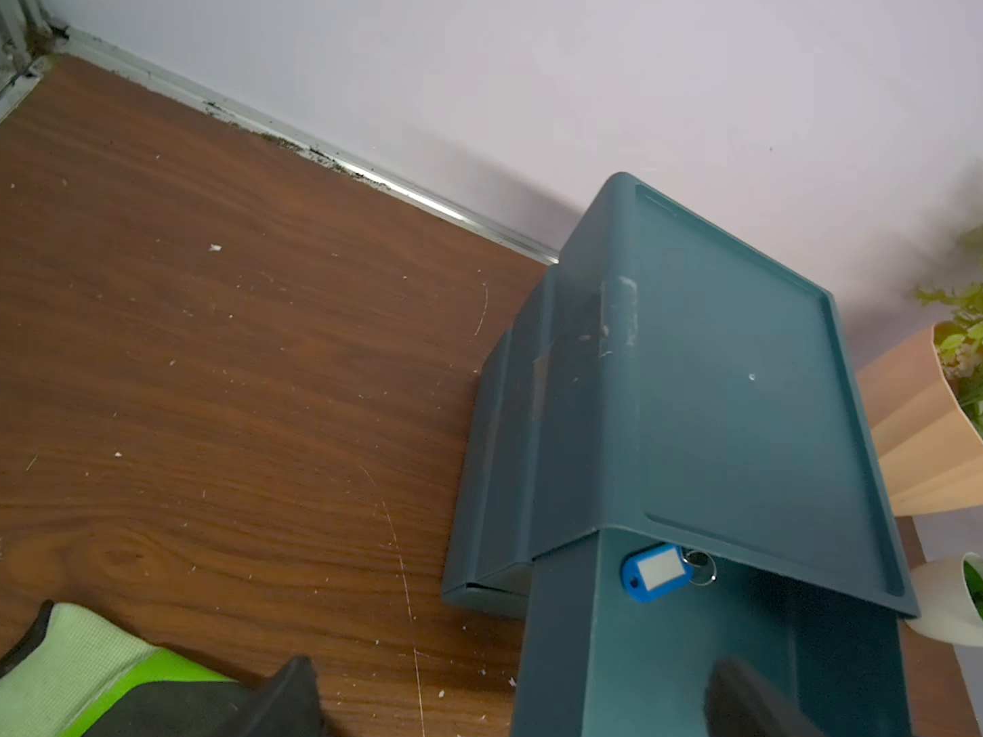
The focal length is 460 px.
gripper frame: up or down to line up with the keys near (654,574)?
down

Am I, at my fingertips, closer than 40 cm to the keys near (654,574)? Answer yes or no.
yes

